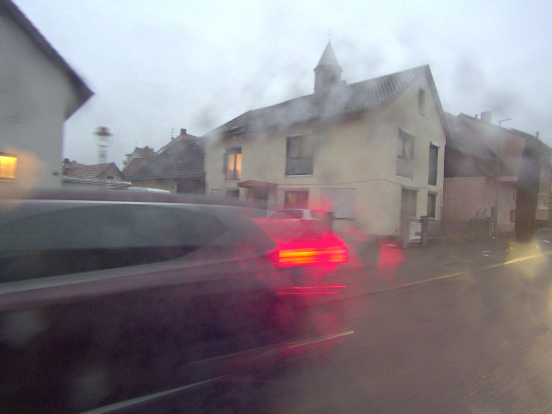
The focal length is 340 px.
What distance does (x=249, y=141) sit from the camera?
2062 cm

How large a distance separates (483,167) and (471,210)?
2.50 meters

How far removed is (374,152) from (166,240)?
1480 centimetres

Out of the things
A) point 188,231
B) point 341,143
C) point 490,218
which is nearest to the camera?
point 188,231

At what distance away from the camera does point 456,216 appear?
68.4 ft

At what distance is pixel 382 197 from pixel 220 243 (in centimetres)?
1442

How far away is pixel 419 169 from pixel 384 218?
4446 millimetres

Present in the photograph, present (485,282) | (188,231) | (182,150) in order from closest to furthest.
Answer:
1. (188,231)
2. (485,282)
3. (182,150)

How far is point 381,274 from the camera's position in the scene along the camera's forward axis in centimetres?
784

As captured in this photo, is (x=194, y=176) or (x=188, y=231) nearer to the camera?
(x=188, y=231)

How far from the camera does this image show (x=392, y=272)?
8.23m

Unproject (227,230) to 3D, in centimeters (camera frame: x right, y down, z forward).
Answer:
(-34, 17, 241)

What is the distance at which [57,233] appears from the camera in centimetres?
174

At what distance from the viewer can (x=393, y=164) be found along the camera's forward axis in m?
16.3

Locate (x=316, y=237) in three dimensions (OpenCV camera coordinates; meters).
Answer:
(0.34, 0.25, 2.88)

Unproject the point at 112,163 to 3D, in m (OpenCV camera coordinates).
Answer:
(-18.70, -4.82, 38.75)

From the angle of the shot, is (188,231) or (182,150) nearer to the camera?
(188,231)

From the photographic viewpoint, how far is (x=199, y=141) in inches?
980

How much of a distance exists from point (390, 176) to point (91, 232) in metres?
15.6

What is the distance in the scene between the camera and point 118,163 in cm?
3917

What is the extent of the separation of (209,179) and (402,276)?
62.4 ft

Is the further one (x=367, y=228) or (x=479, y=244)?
(x=367, y=228)

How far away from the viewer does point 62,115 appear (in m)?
17.1
